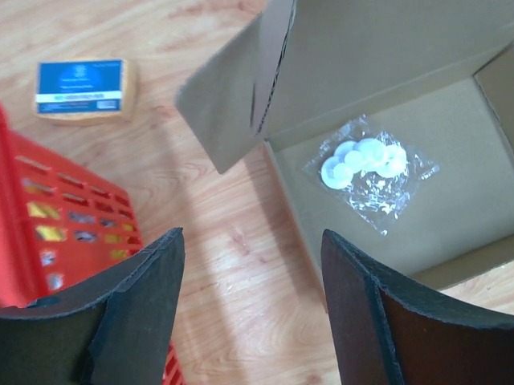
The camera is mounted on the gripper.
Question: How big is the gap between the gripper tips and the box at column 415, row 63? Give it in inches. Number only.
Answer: 9.4

